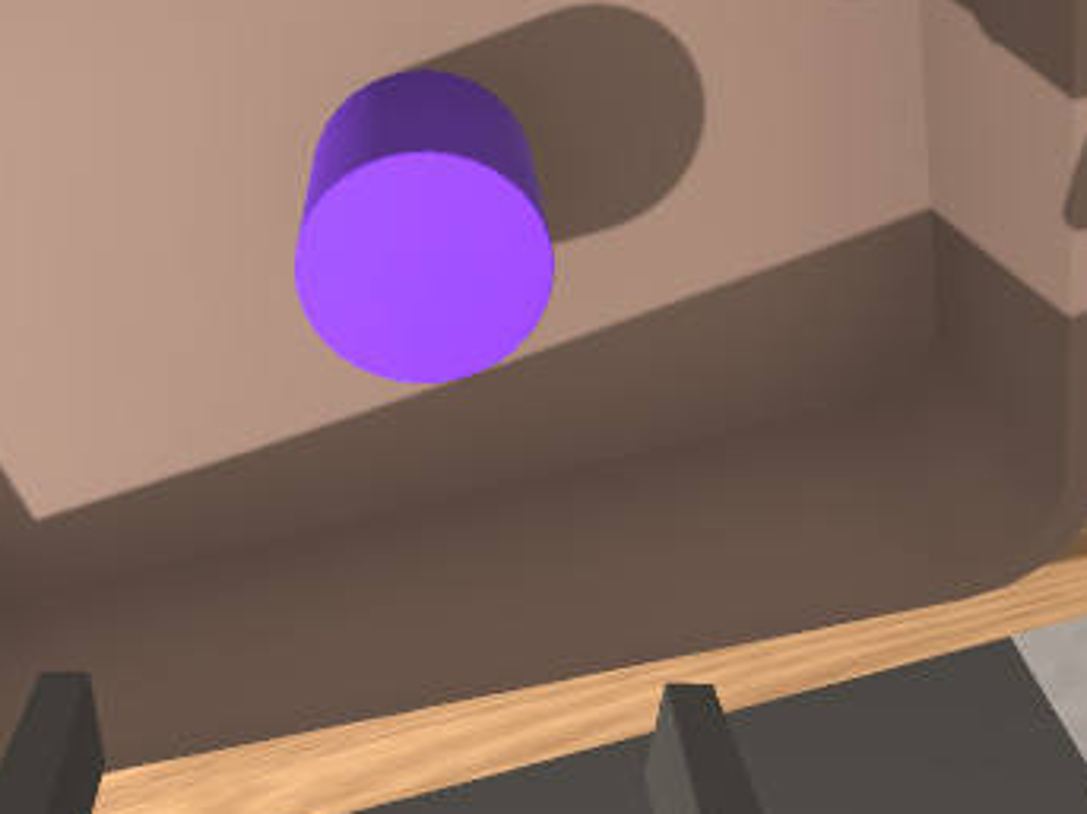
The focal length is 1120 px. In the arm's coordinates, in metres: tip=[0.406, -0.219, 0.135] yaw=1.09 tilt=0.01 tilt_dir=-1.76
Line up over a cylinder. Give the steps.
Cylinder: pixel (423, 229)
Going straight down, the gripper lands at: (392, 273)
Gap right in the image ≈ 0.006 m
Gap up in the image ≈ 0.009 m
Image right, in the arm's axes = (cos(yaw), sin(yaw)) = (cos(1.09), sin(1.09)) = (0.462, 0.887)
Image up, in the arm's axes = (-sin(yaw), cos(yaw)) = (-0.887, 0.462)
Move = gap right × image right + gap up × image up = 0.006 × (0.462, 0.887) + 0.009 × (-0.887, 0.462) = (-0.005, 0.009) m
Target = tip + move = (0.406, -0.219) + (-0.005, 0.009) = (0.401, -0.210) m
Length of the move = √((-0.005)² + 0.009²) = 0.010 m
Lined up already (within 0.02 m)? 0.010 < 0.02, so yes
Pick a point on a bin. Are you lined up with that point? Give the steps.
Bin: pixel (93, 125)
Going straight down, the gripper lands at: (392, 273)
Gap right in the image ≈ -0.063 m
Gap up in the image ≈ 0.009 m
Image right, in the arm's axes = (cos(yaw), sin(yaw)) = (cos(1.09), sin(1.09)) = (0.462, 0.887)
Image up, in the arm's axes = (-sin(yaw), cos(yaw)) = (-0.887, 0.462)
Move = gap right × image right + gap up × image up = -0.063 × (0.462, 0.887) + 0.009 × (-0.887, 0.462) = (-0.037, -0.052) m
Target = tip + move = (0.406, -0.219) + (-0.037, -0.052) = (0.369, -0.271) m
Length of the move = √((-0.037)² + (-0.052)²) = 0.064 m
Lined up (within 0.02 m)? 0.064 ≥ 0.02, so no
